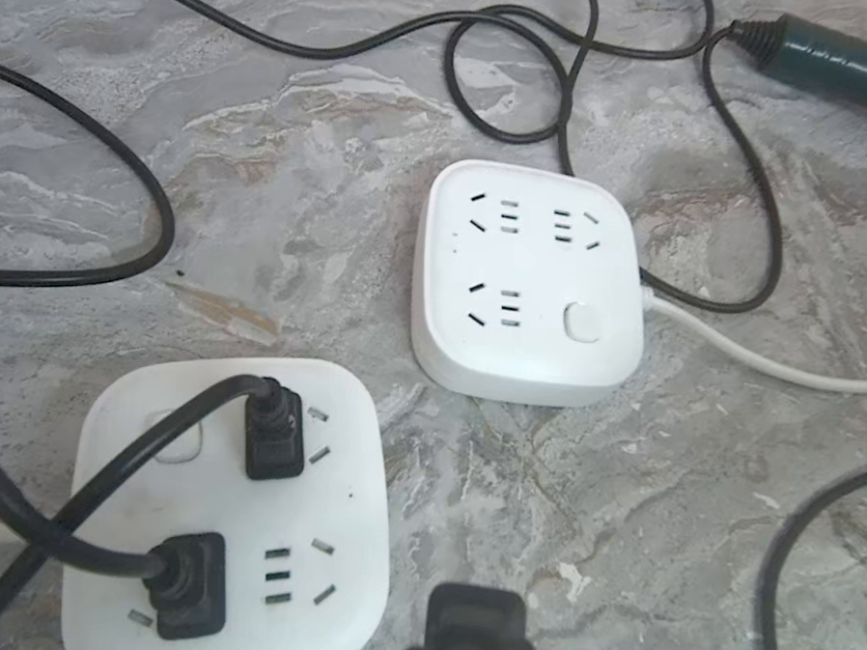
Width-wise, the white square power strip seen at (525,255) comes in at 3.8in.
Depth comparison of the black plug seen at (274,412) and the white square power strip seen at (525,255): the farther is the white square power strip.
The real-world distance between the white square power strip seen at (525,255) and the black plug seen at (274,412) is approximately 4.8in.
